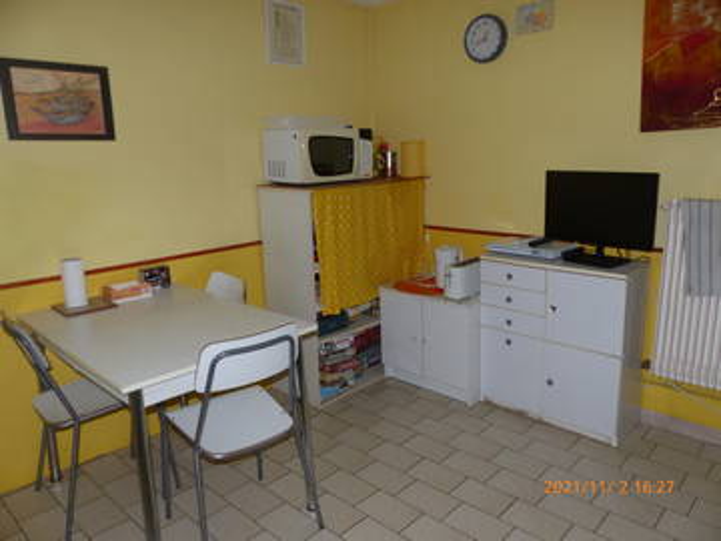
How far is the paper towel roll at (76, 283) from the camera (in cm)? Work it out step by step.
Opposite edges: (71, 258), (77, 308)
Physical size ~ 22.8 cm
Size in the image = sqrt((77 - 71)**2 + (308 - 258)**2) = 50 px
Focal length ~ 520 px
Distance = focal length * physical size / size in the image = 520 * 22.8 / 50 = 237.1 cm
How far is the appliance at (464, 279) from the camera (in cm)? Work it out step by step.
Opposite edges: (463, 261), (463, 300)
Physical size ~ 22.1 cm
Size in the image = 300 - 261 = 39 px
Distance = focal length * physical size / size in the image = 520 * 22.1 / 39 = 294.7 cm
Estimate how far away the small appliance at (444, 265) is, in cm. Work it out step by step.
Opposite edges: (442, 246), (443, 288)
Physical size ~ 24.6 cm
Size in the image = sqrt((443 - 442)**2 + (288 - 246)**2) = 42 px
Distance = focal length * physical size / size in the image = 520 * 24.6 / 42 = 304.6 cm
